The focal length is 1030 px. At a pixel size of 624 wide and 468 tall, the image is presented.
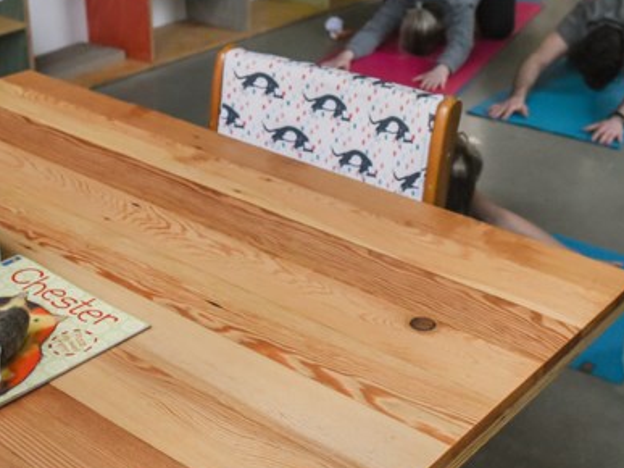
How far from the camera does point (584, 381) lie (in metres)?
2.29

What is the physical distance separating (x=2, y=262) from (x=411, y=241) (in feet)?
1.70

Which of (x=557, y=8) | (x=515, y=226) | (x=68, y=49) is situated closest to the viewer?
(x=515, y=226)

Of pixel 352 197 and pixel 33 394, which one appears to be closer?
pixel 33 394

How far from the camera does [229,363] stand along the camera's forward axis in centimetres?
109

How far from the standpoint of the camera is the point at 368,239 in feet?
4.40

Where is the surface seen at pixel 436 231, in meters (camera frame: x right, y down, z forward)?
(0.17, 0.00, 1.37)

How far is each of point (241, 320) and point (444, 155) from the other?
0.51 m

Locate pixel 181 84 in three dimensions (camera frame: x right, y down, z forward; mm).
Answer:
(-503, -577, 3944)

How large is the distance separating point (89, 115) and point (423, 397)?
36.5 inches

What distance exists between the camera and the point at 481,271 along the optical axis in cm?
127

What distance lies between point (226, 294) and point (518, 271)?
358 mm

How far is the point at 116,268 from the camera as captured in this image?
1.27 meters

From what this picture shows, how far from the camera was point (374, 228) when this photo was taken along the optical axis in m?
1.37

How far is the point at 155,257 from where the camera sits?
129cm

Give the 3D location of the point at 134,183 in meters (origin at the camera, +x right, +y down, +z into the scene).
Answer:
(-0.26, -0.07, 1.49)

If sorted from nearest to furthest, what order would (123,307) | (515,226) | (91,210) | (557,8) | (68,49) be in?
1. (123,307)
2. (91,210)
3. (515,226)
4. (68,49)
5. (557,8)

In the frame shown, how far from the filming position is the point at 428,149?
5.06 feet

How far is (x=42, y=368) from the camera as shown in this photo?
1.08 meters

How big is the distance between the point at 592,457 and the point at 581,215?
114cm

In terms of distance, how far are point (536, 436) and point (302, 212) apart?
37.7 inches

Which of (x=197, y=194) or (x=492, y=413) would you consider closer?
(x=492, y=413)

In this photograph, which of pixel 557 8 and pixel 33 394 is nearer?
pixel 33 394
